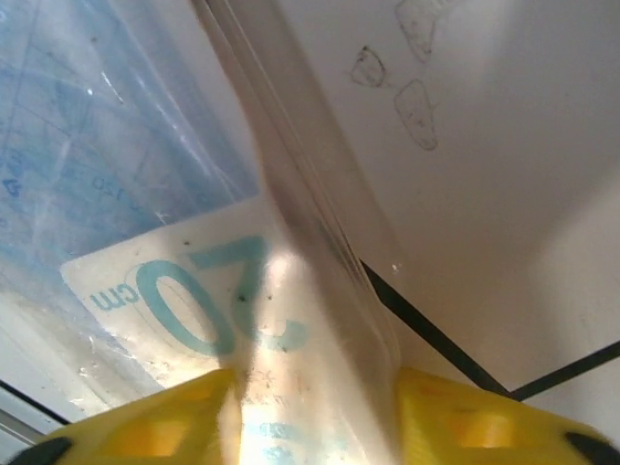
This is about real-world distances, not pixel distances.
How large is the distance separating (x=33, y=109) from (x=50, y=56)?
0.010m

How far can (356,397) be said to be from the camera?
0.088m

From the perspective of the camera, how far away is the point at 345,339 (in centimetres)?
8.3

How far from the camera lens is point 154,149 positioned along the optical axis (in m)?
0.072

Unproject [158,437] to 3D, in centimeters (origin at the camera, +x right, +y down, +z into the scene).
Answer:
(-2.5, 3.4, 7.2)

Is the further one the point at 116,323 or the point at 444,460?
the point at 116,323

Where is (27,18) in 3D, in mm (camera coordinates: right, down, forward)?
(-43, -33, 65)

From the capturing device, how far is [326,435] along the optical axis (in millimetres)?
99

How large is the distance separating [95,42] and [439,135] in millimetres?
55

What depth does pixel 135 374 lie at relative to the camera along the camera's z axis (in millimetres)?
104

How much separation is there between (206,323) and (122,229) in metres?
0.025

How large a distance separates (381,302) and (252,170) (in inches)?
1.43

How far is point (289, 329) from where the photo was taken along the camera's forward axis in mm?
85

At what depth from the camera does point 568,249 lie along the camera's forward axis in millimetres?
75

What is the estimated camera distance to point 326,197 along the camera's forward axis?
0.245 feet

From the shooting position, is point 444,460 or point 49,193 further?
point 49,193

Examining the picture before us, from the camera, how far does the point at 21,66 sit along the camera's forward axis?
0.069 meters

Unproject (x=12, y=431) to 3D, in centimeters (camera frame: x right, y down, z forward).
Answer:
(-8.9, 5.9, 12.8)
